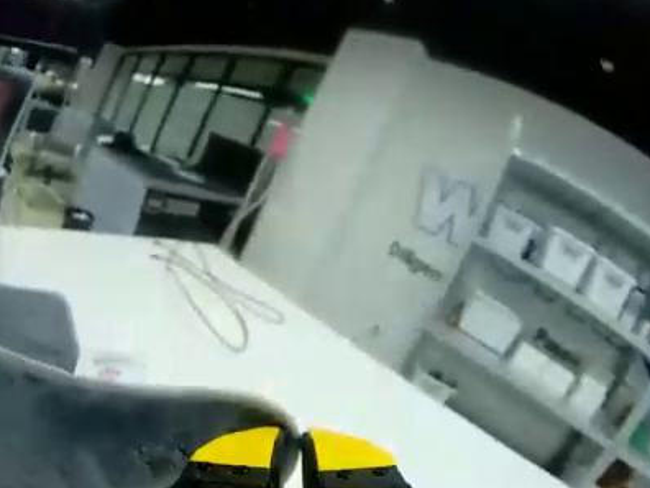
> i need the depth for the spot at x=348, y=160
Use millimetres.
Roughly 2704 millimetres
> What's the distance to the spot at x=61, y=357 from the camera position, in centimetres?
Roughly 36.8 centimetres
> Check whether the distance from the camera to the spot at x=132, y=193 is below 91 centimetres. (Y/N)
N
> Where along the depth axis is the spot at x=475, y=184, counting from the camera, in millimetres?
Roughly 2437 millimetres
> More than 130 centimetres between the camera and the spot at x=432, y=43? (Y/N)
Y
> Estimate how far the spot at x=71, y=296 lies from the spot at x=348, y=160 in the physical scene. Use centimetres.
Roughly 240.5 centimetres
